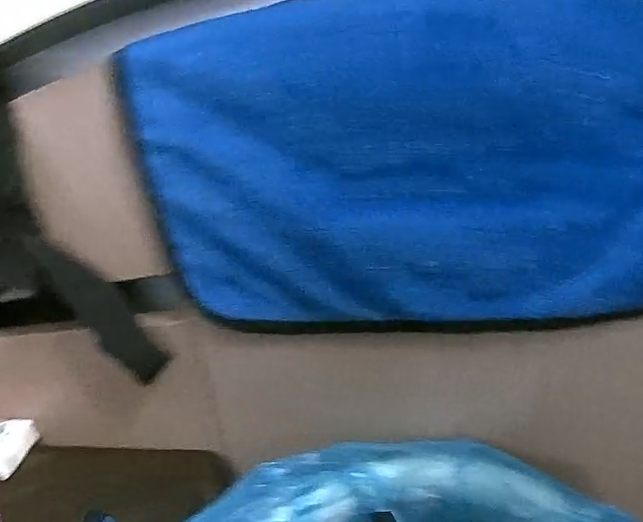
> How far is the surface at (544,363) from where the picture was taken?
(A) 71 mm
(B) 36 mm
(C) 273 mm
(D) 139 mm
C
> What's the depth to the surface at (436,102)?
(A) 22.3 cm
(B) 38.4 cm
A
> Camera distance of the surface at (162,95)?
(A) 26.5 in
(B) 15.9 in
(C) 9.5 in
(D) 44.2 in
C
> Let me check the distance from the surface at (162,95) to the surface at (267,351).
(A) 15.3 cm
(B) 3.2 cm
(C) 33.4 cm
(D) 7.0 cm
A
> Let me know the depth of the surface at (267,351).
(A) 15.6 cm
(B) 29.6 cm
B
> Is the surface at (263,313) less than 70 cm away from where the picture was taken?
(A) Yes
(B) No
A
